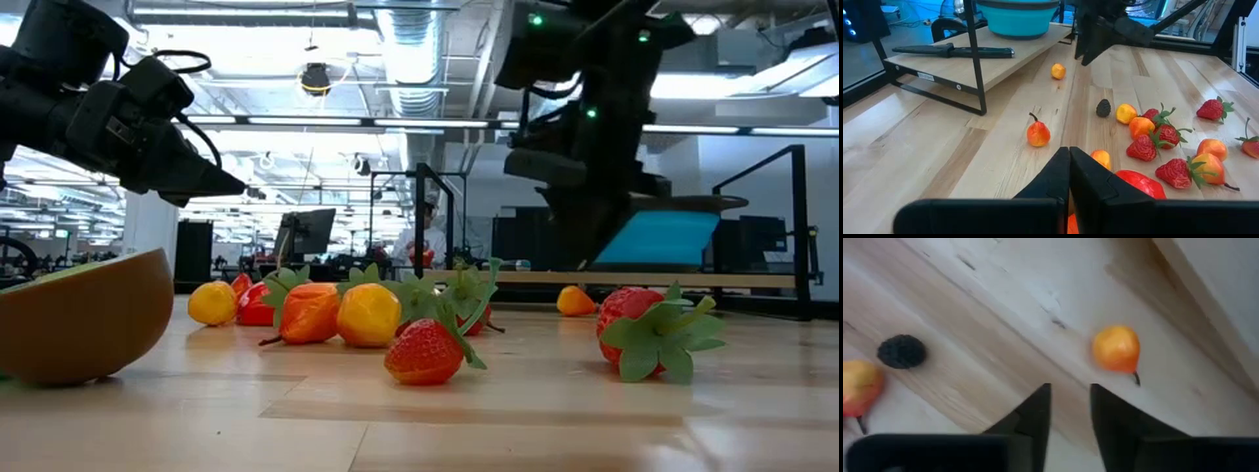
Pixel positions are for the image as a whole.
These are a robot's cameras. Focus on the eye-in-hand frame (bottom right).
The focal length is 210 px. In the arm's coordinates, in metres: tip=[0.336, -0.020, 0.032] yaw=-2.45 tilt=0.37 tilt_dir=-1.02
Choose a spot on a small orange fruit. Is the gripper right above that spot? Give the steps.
Small orange fruit: pixel (1117, 349)
Going straight down, the gripper lands at: (1062, 381)
Offset right in the image ≈ 0.032 m
Offset up in the image ≈ 0.023 m
Image right, in the arm's axes = (cos(yaw), sin(yaw)) = (cos(-2.45), sin(-2.45)) = (-0.770, -0.638)
Image up, in the arm's axes = (-sin(yaw), cos(yaw)) = (0.638, -0.770)
Move = offset right · image right + offset up · image up = 0.032 · (-0.770, -0.638) + 0.023 · (0.638, -0.770) = (-0.010, -0.038) m
Goal = tip + move = (0.336, -0.020) + (-0.010, -0.038) = (0.326, -0.058) m
Length of the move = √((-0.010)² + (-0.038)²) = 0.039 m
Lined up (within 0.02 m)? 0.039 ≥ 0.02, so no
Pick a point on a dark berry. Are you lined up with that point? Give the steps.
Dark berry: pixel (901, 350)
Going straight down, the gripper lands at: (1062, 381)
Offset right in the image ≈ -0.102 m
Offset up in the image ≈ 0.022 m
Image right, in the arm's axes = (cos(yaw), sin(yaw)) = (cos(-2.45), sin(-2.45)) = (-0.770, -0.638)
Image up, in the arm's axes = (-sin(yaw), cos(yaw)) = (0.638, -0.770)
Move = offset right · image right + offset up · image up = -0.102 · (-0.770, -0.638) + 0.022 · (0.638, -0.770) = (0.093, 0.048) m
Goal = tip + move = (0.336, -0.020) + (0.093, 0.048) = (0.429, 0.028) m
Length of the move = √(0.093² + 0.048²) = 0.105 m
Lined up (within 0.02 m)? 0.105 ≥ 0.02, so no
